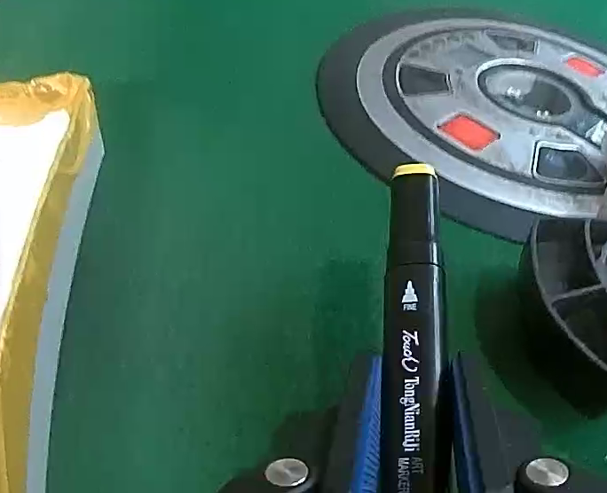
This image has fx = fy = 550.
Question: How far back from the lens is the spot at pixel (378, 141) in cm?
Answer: 22.7

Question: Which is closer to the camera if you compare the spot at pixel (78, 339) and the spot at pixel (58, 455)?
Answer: spot at pixel (58, 455)

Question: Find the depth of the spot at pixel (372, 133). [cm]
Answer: 23.1

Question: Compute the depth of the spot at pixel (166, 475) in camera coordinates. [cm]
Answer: 13.2

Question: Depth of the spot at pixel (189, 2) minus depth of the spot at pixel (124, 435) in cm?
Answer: 19.7

